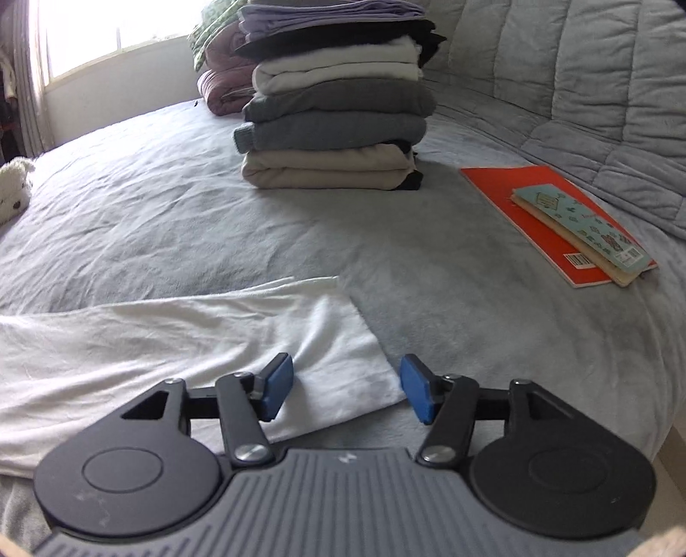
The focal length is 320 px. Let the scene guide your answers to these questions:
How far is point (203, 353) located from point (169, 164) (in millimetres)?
412

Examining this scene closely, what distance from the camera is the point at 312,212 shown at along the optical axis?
29.2cm

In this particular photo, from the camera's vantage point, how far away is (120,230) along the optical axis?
0.283m

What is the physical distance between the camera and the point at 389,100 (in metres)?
0.282

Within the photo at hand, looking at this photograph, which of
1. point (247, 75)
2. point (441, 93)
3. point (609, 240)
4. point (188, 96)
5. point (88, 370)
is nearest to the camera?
point (88, 370)

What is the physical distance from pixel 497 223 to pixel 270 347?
0.769 ft

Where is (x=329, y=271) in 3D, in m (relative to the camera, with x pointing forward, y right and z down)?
(0.223, -0.011, -0.009)

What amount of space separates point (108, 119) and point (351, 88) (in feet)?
8.228

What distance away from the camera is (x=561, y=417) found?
2.58 inches

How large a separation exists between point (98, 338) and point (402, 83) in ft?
1.141

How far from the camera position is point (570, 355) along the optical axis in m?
0.155

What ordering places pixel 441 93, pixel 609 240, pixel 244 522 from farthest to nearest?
1. pixel 441 93
2. pixel 609 240
3. pixel 244 522

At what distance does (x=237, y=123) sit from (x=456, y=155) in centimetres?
49.7

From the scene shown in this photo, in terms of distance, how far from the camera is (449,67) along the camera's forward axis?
1.839ft

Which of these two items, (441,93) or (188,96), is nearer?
(441,93)

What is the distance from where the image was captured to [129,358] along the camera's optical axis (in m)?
0.157

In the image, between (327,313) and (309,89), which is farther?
(309,89)

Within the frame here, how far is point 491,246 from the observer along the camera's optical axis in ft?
0.802

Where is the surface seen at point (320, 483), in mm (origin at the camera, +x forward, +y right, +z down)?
(49, -4, 36)

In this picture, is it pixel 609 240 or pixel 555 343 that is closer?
pixel 555 343

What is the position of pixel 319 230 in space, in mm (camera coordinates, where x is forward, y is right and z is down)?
(265, -21, -45)

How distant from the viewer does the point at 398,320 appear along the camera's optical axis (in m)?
0.186

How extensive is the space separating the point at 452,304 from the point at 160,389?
6.70 inches
